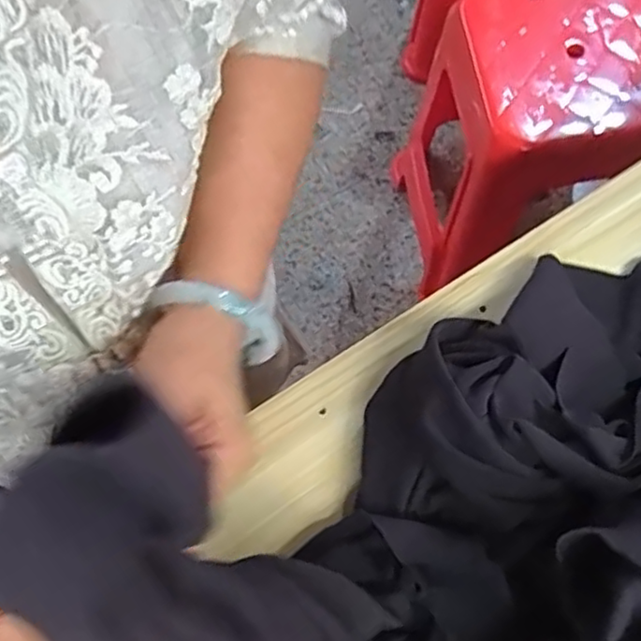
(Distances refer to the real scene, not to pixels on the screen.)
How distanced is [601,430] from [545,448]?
0.173 ft

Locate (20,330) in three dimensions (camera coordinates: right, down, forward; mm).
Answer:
(-130, 7, 303)

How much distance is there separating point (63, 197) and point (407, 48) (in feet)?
4.760

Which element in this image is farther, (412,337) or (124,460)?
(412,337)

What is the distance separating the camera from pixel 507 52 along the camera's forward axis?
1.028m

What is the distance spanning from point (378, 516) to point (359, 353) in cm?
17.1

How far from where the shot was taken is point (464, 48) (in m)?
1.022

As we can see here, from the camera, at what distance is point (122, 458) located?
223mm

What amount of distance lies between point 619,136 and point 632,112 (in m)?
0.036

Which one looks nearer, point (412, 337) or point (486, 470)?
point (486, 470)

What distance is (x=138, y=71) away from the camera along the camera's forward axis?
0.278 meters

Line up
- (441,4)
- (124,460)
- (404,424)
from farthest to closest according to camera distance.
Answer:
(441,4) → (404,424) → (124,460)

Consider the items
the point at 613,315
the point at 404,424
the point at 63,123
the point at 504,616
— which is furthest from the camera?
the point at 613,315

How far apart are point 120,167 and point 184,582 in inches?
7.41

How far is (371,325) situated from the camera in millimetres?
1383

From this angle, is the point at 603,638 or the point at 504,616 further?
the point at 504,616

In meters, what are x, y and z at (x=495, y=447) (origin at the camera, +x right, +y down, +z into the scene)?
(0.131, 0.096, 0.477)

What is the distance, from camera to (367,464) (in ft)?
1.730

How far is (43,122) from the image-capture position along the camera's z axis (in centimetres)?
26.2

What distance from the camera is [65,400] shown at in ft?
1.185

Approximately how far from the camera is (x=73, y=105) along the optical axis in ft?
0.870

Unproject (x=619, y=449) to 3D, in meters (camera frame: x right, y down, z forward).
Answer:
(0.236, 0.102, 0.495)

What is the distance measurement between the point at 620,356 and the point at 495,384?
0.151 metres
